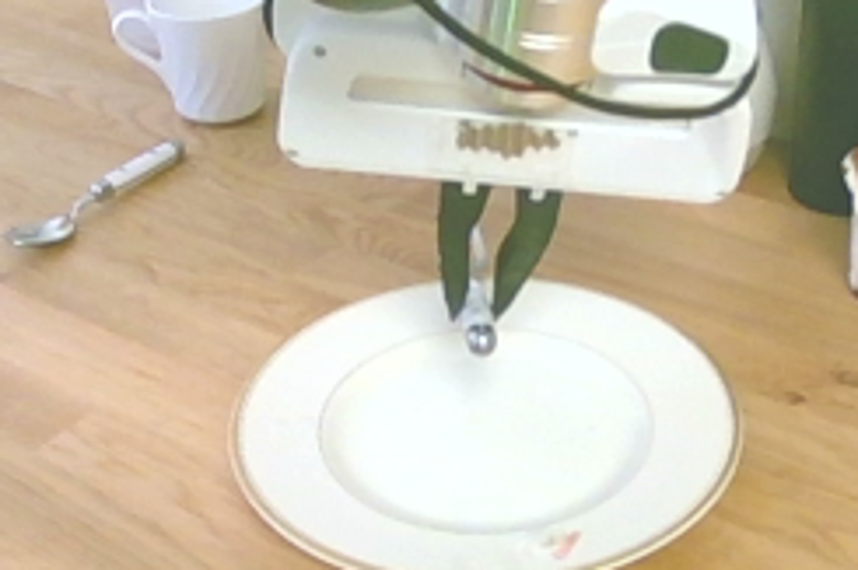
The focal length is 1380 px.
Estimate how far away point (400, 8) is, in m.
0.539
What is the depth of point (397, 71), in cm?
54.9
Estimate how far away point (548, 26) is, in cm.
49.8
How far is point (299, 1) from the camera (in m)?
0.537
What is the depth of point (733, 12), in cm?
52.5
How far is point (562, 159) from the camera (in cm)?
57.9
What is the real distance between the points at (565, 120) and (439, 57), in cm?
5.9
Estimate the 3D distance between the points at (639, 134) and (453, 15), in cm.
9.9
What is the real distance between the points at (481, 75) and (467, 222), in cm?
9.2
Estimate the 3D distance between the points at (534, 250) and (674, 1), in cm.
15.0
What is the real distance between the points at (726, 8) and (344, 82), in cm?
15.2
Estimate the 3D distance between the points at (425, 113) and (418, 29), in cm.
3.8
